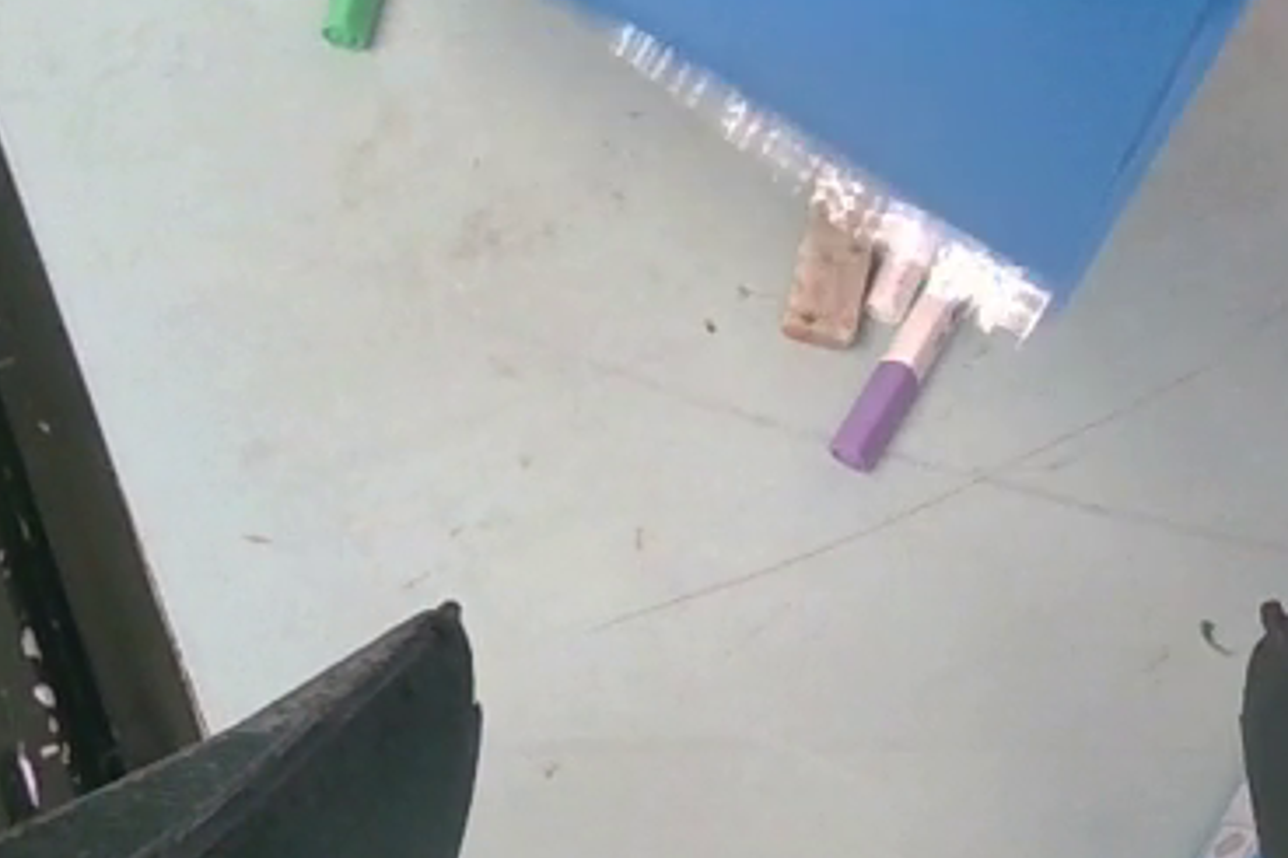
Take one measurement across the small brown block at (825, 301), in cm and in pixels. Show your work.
Physical span ~ 3.4 cm
Endpoints: (815, 345), (844, 229)
Apparent span = sqrt((844 - 815)**2 + (345 - 229)**2) = 120 px
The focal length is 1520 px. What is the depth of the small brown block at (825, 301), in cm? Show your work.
Distance from the camera = focal length * physical span / apparent span = 1520 * 3.4 / 120 = 43.1 cm
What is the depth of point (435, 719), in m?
0.13
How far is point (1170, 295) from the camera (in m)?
0.45
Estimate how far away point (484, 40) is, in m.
0.43
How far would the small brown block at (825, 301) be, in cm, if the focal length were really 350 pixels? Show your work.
Distance from the camera = focal length * physical span / apparent span = 350 * 3.4 / 120 = 9.9 cm
